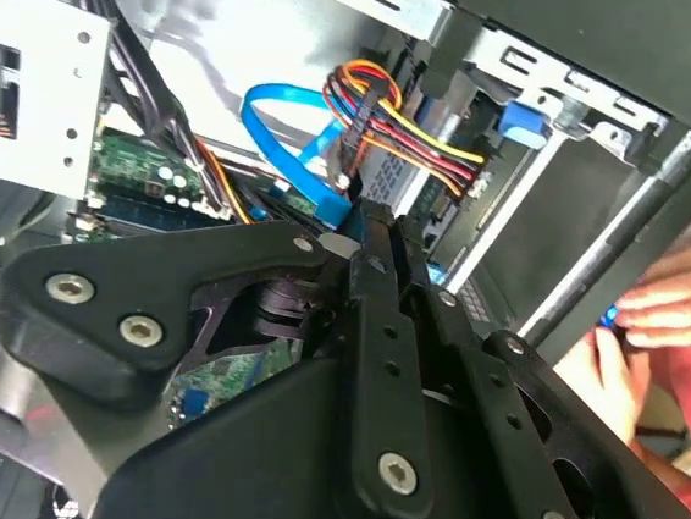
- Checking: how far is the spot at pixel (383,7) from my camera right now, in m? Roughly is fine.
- 0.14m
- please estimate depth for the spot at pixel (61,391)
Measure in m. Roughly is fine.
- 0.07m
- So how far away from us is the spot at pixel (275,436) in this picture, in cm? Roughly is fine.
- 7cm
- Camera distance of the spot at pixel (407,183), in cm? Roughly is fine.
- 20cm
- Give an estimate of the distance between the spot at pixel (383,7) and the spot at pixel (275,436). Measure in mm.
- 119mm
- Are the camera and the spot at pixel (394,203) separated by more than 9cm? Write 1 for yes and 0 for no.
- 1
